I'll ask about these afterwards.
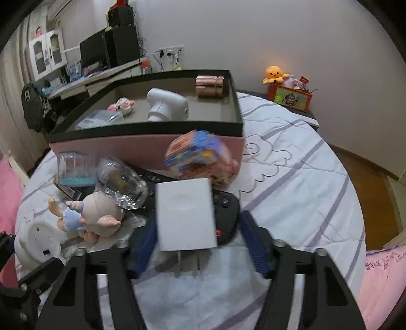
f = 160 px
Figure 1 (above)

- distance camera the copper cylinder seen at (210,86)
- roughly 26.0 centimeters
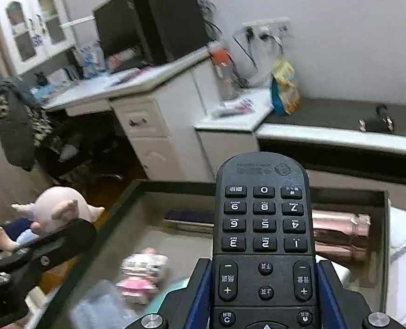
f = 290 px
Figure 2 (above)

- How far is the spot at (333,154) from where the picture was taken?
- roughly 94.5 centimeters
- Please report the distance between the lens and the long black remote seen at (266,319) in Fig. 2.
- roughly 8.9 centimeters
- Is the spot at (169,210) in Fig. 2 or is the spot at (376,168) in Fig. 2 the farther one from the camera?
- the spot at (376,168) in Fig. 2
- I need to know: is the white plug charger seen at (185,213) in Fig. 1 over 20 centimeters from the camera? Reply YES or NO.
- NO
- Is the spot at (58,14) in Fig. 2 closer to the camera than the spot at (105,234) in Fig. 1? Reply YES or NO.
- NO
